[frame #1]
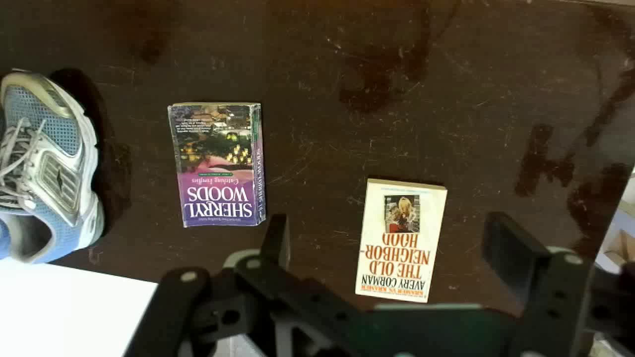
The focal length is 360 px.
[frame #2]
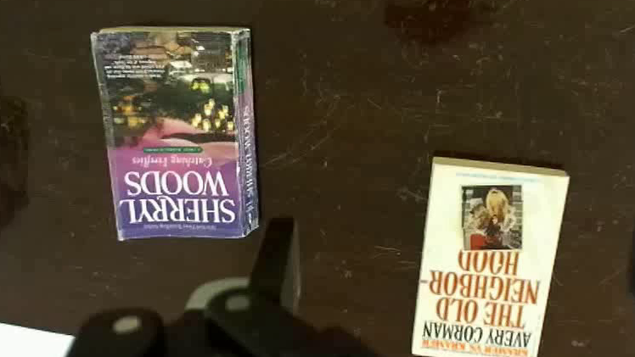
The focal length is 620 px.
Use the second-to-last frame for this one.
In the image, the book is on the left.
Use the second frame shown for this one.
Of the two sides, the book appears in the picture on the left.
